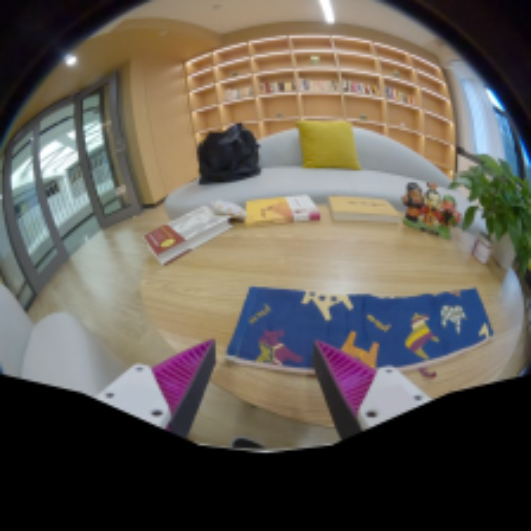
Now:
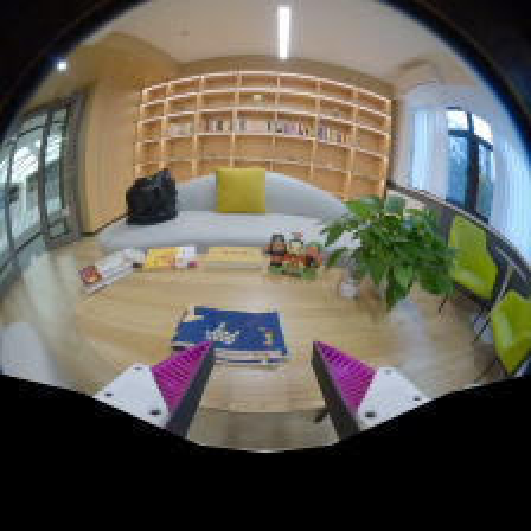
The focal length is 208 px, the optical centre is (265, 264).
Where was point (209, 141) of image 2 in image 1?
[273, 102]
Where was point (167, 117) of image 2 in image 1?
[220, 84]
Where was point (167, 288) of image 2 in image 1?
[291, 246]
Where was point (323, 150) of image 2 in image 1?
[393, 111]
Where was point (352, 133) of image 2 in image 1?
[417, 96]
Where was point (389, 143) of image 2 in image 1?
[451, 108]
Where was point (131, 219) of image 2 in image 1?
[205, 178]
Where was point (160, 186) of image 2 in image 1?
[238, 138]
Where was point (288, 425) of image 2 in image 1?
hidden
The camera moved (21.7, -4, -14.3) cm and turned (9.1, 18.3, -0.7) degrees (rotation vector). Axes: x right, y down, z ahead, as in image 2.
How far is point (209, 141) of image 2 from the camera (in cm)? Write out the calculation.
In image 1: (273, 102)
Lens distortion: too large to triangulate
Depth ≈ 262.7 cm
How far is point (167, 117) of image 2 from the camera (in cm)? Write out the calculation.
In image 1: (220, 84)
Lens distortion: too large to triangulate
Depth ≈ 220.4 cm
